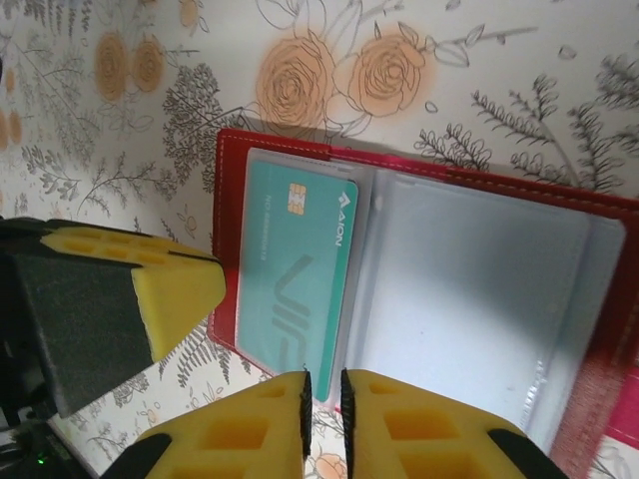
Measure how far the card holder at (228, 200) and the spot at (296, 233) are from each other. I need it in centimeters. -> 4.9
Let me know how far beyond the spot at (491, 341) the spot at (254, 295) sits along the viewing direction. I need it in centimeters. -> 5.6
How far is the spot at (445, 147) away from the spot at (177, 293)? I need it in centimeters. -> 10.4
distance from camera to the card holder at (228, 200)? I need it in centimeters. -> 18.1
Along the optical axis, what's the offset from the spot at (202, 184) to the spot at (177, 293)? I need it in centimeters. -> -5.7
